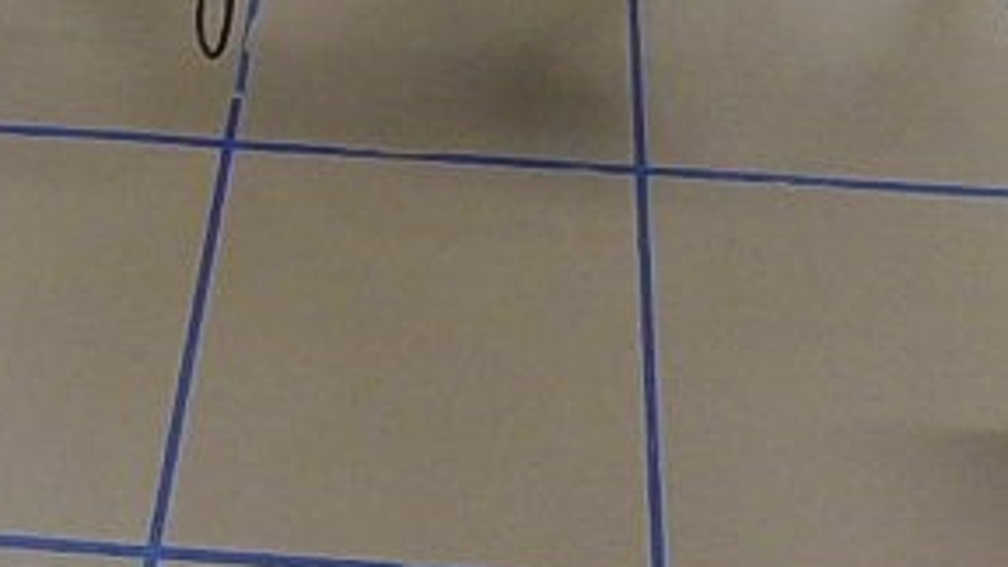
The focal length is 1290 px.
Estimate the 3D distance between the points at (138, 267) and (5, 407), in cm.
16.9
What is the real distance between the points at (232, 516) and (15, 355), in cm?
24.6
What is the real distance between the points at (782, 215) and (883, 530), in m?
0.306
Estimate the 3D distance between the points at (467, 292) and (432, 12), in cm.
33.9
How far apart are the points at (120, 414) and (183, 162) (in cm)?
26.2
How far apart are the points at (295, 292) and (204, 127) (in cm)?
20.9
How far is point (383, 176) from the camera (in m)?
1.230
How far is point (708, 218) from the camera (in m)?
1.212
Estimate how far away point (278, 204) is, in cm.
121.4
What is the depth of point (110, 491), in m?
1.055
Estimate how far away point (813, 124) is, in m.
1.268
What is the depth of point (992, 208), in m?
1.211
